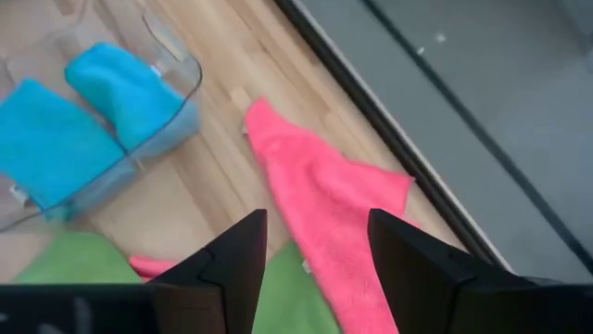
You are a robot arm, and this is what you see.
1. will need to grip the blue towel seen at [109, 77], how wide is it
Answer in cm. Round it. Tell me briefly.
Probably around 8 cm.
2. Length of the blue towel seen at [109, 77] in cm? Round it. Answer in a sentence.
That's around 16 cm.
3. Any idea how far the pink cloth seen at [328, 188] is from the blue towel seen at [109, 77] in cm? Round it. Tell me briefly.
Roughly 30 cm.
